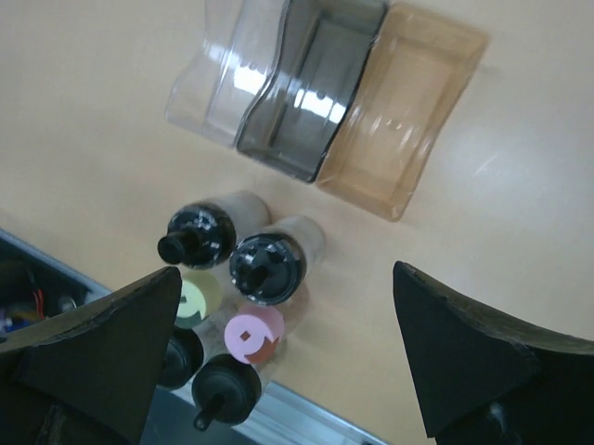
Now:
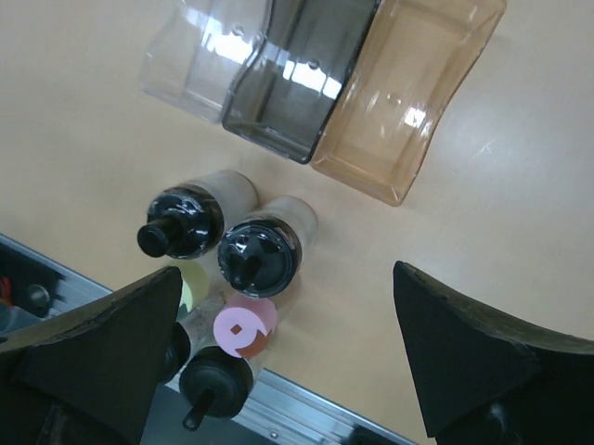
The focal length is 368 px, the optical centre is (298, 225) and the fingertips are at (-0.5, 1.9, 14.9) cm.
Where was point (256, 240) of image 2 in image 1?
[264, 252]
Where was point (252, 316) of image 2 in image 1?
[260, 323]
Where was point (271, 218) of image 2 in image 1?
[278, 232]
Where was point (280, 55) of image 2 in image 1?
[291, 86]
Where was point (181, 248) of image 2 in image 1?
[196, 259]
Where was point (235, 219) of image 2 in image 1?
[246, 233]
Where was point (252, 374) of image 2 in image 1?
[261, 382]
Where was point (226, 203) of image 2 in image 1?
[239, 220]
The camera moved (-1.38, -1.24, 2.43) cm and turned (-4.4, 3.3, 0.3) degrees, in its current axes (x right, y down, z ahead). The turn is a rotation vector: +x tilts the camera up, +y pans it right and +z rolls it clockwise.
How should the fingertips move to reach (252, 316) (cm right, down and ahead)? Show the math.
Match in image 1: (260, 323)
Lens distortion: small
Without the rotation = (260, 323) rotated by (4.4, -3.3, -0.3) degrees = (240, 294)
Shift in y = 294 - 316 = -22 px
Pixels from centre = 294 - 225 = 69 px
Depth = (focal length · move down - pixels from centre · move ahead) / shift = (368 · (-1.24) - 69 · 2.43) / (-22) = (-456.32 - 167.67) / (-22) = -623.99 / (-22) = 28.4 cm
Right of the camera = (x - centre x) · depth / focal length = (252 - 298) · 28.4 / 368 = -3.5 cm
Down from the camera = (y - centre y) · depth / focal length = (316 - 225) · 28.4 / 368 = 7.0 cm
Offset = (right, down, depth) - fingertips = (-3.5, 7.0, 28.4) - (-0.5, 1.9, 14.9) = (-3.0, 5.1, 13.5) cm
Is that point where the fingertips would close? no
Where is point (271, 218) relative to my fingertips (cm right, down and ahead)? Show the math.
Match in image 1: (278, 232)
Lens distortion: small
Without the rotation = (278, 232) rotated by (4.4, -3.3, -0.3) degrees = (257, 204)
Shift in x = 257 - 271 = -14 px
Pixels from centre = 257 - 298 = -41 px
Depth = (focal length · move right - pixels from centre · move ahead) / shift = (368 · (-1.38) - (-41) · 2.43) / (-14) = (-507.84 - (-99.63)) / (-14) = -408.21 / (-14) = 29.2 cm
Right of the camera = (x - centre x) · depth / focal length = (271 - 298) · 29.2 / 368 = -2.1 cm
Down from the camera = (y - centre y) · depth / focal length = (218 - 225) · 29.2 / 368 = -0.6 cm
Offset = (right, down, depth) - fingertips = (-2.1, -0.6, 29.2) - (-0.5, 1.9, 14.9) = (-1.6, -2.5, 14.3) cm
Is that point where the fingertips would close? no
